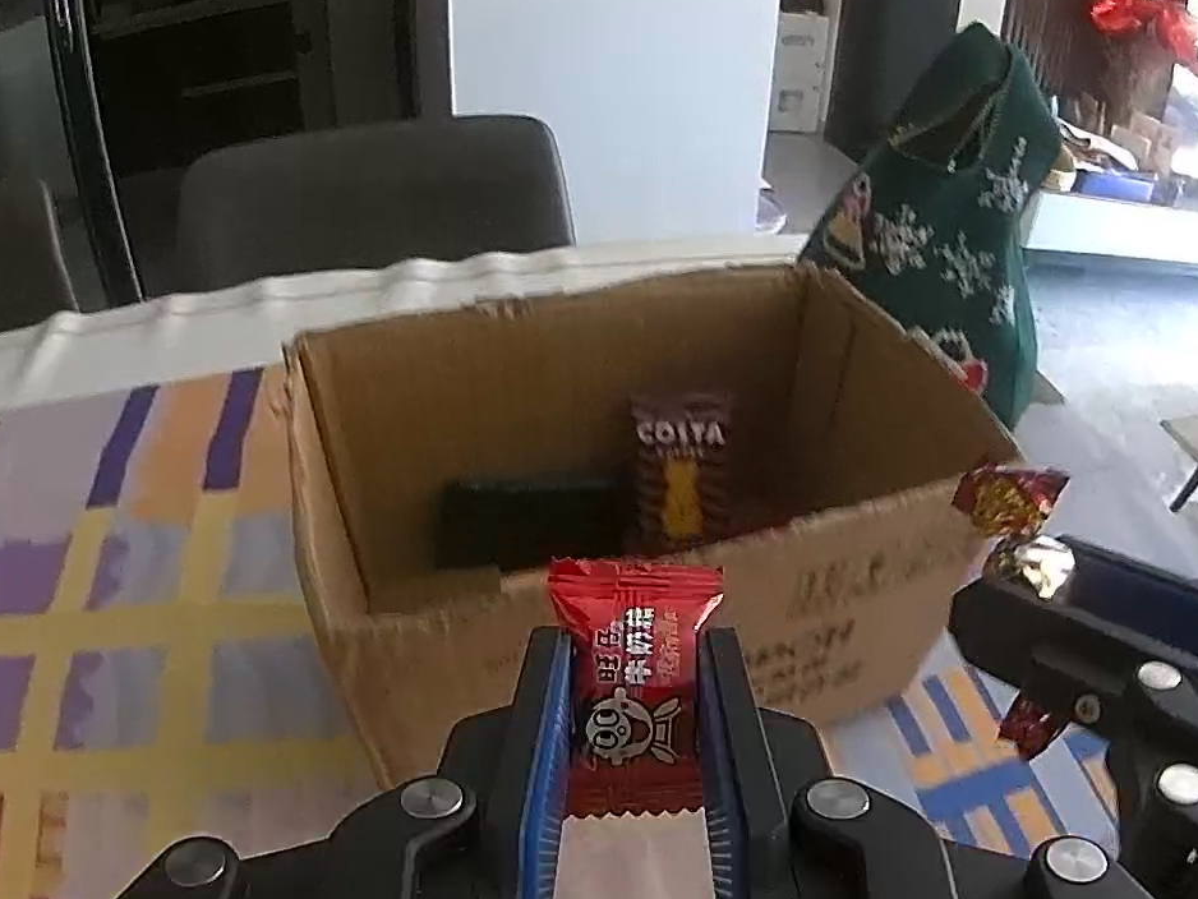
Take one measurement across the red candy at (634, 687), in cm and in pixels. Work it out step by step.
Actual size ~ 4.2 cm
Opposite edges: (634, 558), (634, 814)
Apparent size = 814 - 558 = 256 px
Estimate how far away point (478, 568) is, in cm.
36.8
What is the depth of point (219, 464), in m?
0.445
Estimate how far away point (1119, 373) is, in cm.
196.6
